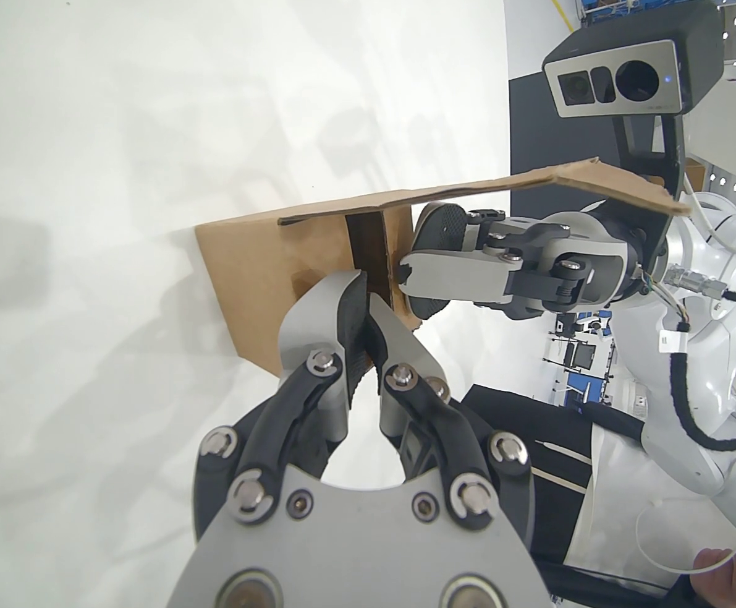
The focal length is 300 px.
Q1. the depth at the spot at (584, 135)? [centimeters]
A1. Around 82.6 cm

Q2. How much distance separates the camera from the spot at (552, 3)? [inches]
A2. Around 120.2 in

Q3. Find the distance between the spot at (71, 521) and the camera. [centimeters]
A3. Around 12.4 cm

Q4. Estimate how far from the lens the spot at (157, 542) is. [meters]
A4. Around 0.156 m

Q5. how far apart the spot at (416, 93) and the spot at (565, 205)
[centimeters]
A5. Around 86.8 cm

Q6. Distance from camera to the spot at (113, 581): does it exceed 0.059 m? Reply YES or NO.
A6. YES

